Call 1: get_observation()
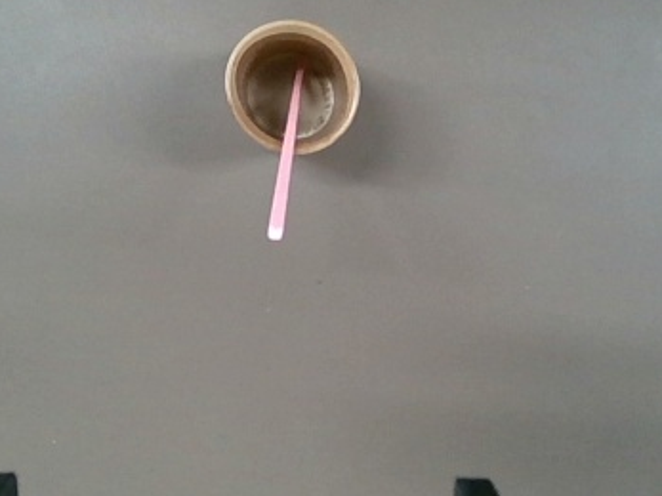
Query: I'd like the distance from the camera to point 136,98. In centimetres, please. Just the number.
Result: 56.8
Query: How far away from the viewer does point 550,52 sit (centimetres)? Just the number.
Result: 57.4
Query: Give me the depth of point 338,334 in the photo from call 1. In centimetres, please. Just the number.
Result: 60.2
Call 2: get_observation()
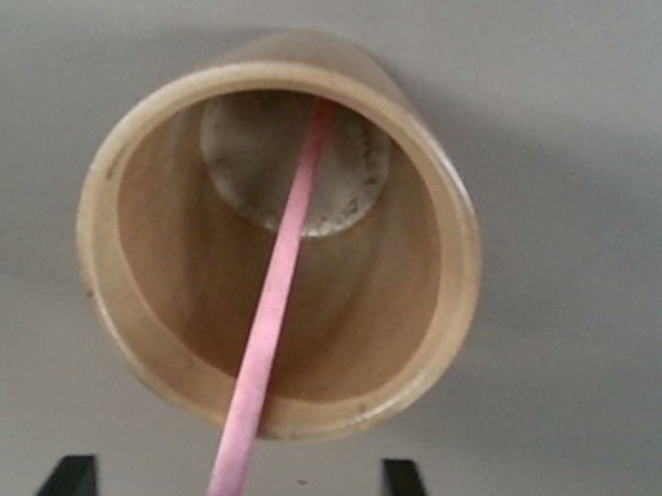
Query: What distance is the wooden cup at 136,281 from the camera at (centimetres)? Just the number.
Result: 16.5
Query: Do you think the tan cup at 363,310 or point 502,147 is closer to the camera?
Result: tan cup at 363,310
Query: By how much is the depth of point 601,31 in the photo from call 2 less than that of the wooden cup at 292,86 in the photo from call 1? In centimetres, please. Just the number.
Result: 30.7
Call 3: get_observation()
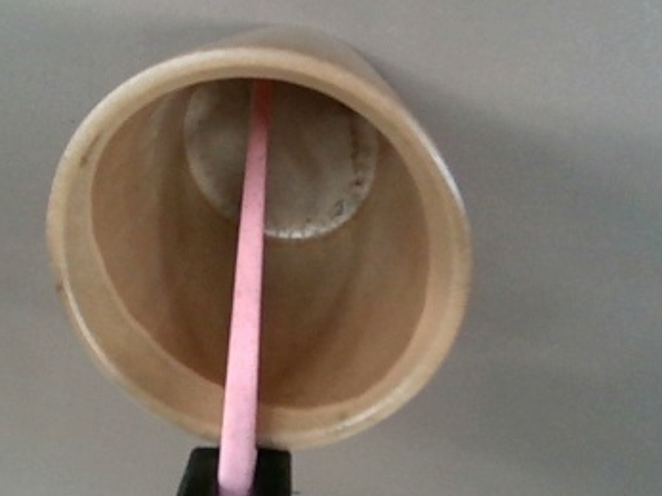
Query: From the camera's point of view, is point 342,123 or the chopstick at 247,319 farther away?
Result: point 342,123
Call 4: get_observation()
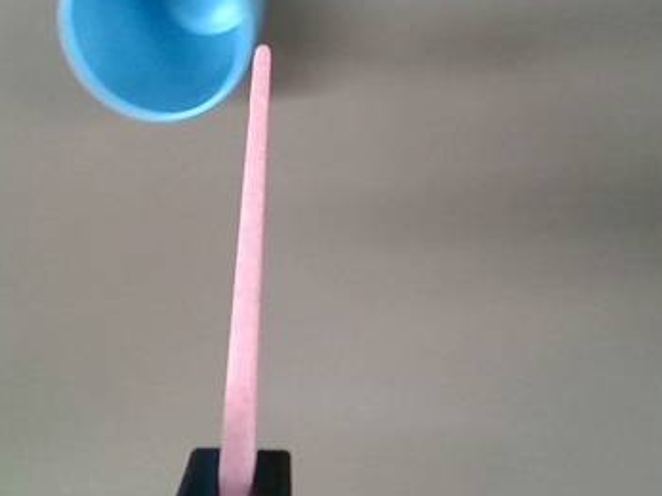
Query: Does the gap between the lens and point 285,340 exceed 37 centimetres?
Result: Yes
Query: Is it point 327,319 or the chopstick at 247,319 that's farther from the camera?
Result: point 327,319
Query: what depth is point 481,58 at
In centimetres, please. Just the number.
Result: 39.9
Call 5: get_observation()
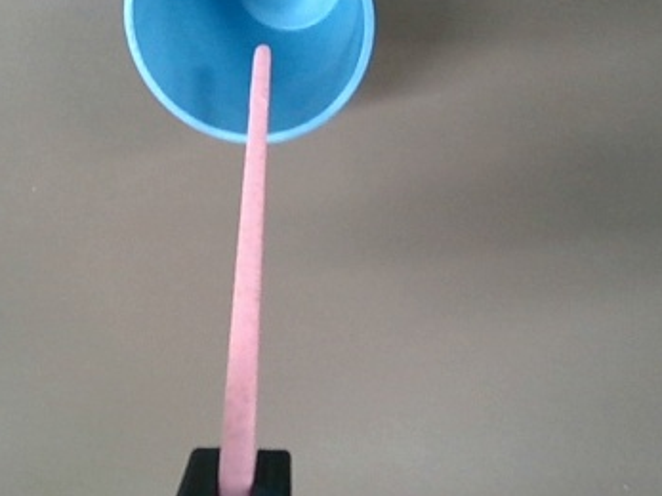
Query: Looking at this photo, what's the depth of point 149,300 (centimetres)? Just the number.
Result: 40.2
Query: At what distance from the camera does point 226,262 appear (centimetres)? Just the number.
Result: 38.7
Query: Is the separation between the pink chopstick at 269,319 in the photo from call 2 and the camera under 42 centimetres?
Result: Yes
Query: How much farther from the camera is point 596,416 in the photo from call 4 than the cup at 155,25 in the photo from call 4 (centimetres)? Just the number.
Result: 13.8
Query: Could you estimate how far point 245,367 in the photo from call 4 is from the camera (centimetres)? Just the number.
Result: 16.7
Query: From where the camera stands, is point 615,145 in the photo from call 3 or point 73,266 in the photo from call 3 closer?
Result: point 73,266 in the photo from call 3
